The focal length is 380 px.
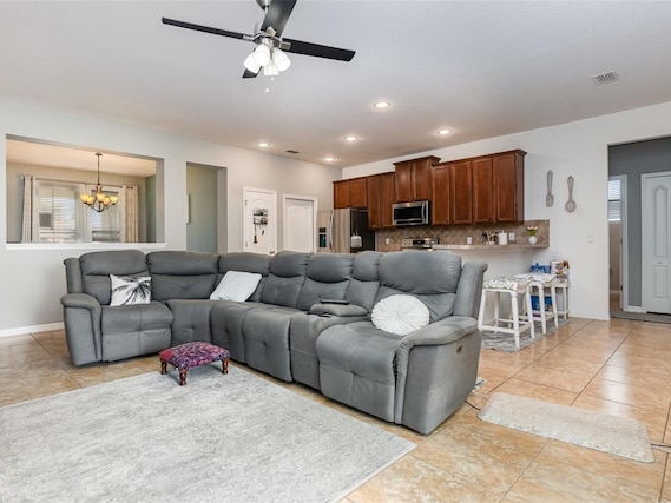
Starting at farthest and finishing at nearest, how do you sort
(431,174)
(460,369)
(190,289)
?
1. (431,174)
2. (190,289)
3. (460,369)

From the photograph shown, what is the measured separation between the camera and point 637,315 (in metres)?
5.98

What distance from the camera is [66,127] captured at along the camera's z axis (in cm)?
496

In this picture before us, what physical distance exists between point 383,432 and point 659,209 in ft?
20.9

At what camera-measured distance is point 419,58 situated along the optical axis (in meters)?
3.52

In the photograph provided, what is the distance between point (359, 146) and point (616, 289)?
5.87 m

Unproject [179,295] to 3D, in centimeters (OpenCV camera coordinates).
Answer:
(-183, 51, 446)

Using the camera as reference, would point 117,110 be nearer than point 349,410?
No

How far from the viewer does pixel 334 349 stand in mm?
2553

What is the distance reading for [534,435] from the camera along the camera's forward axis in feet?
7.13

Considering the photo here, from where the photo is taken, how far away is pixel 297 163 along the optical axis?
25.1 feet

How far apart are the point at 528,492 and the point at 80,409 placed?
2665 millimetres

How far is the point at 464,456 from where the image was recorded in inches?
77.1

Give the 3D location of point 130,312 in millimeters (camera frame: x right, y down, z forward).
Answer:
(-1958, 584, 3625)

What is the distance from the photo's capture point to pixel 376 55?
11.4 ft

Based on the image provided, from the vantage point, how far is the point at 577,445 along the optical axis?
6.73 ft

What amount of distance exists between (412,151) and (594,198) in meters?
3.01

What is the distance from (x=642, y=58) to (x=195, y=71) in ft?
14.0

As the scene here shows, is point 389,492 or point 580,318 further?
point 580,318

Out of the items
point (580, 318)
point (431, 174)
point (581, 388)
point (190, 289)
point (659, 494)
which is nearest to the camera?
point (659, 494)

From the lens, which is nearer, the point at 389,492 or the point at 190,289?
the point at 389,492

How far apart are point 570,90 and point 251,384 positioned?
15.0 feet

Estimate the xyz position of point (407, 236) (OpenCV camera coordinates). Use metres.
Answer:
(1.40, -0.30, 7.48)
